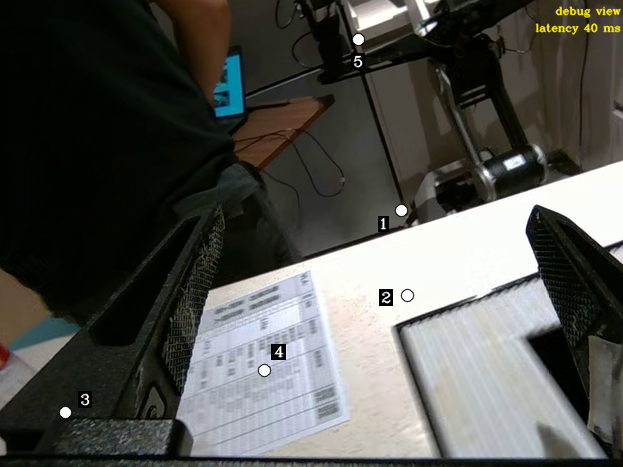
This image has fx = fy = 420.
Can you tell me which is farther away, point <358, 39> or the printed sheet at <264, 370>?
point <358, 39>
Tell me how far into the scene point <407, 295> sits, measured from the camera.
roughly 42.0 cm
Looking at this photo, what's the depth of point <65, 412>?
roughly 6.9 cm
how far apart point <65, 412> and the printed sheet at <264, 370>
roughly 36.5 cm
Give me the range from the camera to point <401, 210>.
roughly 187.3 cm
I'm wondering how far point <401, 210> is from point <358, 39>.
roughly 73.6 cm
